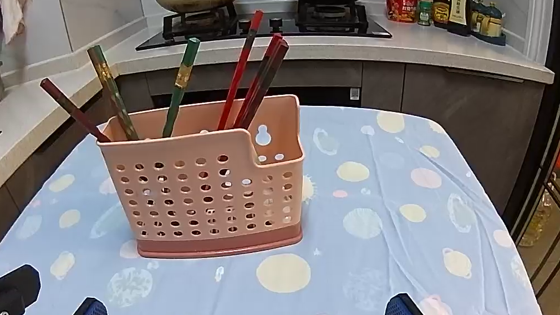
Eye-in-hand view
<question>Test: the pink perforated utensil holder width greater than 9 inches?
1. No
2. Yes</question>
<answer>1</answer>
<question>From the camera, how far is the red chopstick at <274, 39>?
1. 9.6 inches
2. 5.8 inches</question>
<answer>1</answer>
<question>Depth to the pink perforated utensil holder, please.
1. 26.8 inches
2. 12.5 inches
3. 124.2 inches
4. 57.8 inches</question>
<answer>2</answer>
